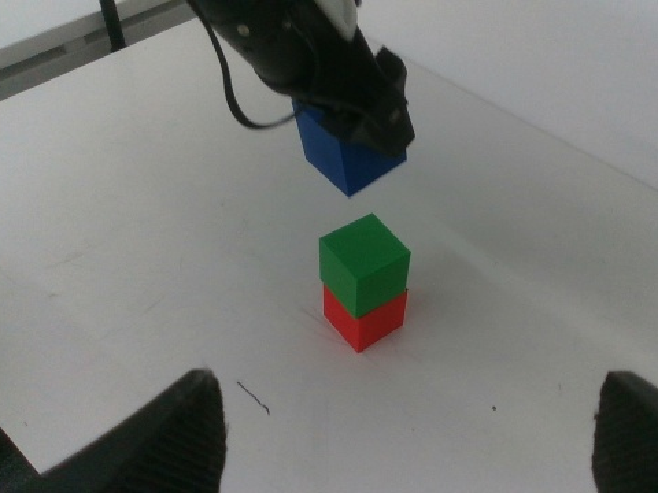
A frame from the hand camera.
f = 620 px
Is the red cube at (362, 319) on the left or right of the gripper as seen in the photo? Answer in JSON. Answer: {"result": "left"}
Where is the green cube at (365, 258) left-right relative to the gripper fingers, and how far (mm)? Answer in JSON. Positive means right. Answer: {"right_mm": -17}
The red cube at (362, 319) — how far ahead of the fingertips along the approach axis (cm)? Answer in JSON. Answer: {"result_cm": 33.5}
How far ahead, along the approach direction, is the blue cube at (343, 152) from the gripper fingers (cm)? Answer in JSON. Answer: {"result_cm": 25.6}
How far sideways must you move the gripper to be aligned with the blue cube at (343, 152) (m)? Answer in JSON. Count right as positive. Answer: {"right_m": -0.028}
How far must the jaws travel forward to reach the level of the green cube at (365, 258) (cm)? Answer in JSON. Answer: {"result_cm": 32.4}
